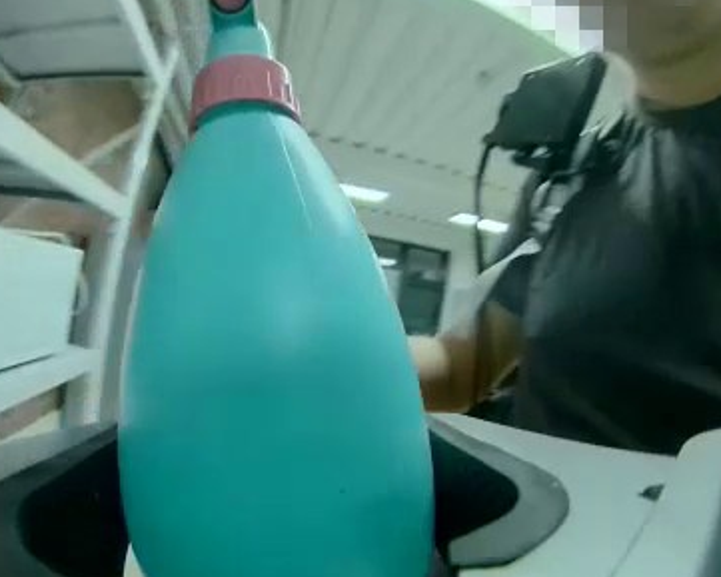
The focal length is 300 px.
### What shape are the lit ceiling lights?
Long and rectangular.

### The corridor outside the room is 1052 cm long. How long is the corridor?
The corridor is 1052 cm long.

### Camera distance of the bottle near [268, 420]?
Roughly 0.057 m.

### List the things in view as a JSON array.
["teal bottle", "gripper fingers", "person in a dark shirt", "shelves", "white bin", "ceiling lights", "window", "black device with a cable"]

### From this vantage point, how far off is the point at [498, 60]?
Roughly 1.733 m.

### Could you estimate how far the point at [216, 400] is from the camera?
Roughly 0.056 m.

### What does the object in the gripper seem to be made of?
It seems to be made of plastic.

